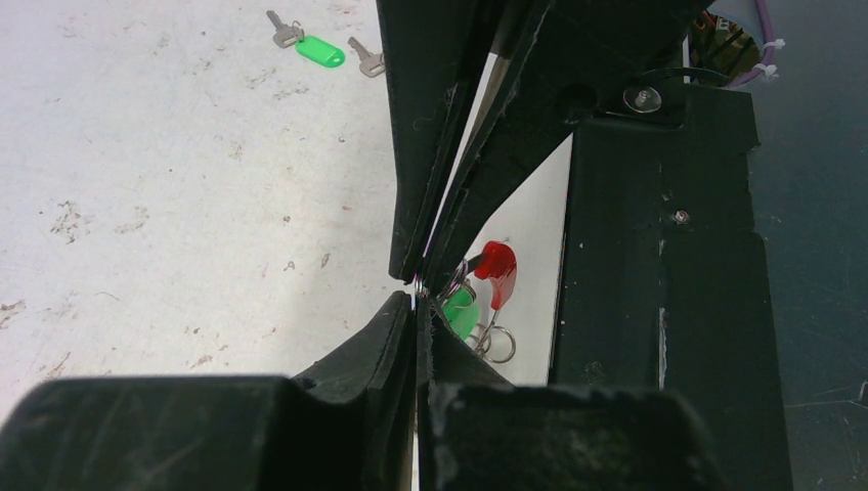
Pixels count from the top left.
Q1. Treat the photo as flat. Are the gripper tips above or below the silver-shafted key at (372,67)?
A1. Below.

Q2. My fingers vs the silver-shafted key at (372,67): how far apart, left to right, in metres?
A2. 0.049 metres left.

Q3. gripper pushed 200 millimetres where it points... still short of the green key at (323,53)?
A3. Yes.

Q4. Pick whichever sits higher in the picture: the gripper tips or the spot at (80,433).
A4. The gripper tips.

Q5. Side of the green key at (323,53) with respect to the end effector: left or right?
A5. Left.

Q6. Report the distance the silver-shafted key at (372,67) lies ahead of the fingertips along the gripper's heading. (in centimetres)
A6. 27.9 centimetres.

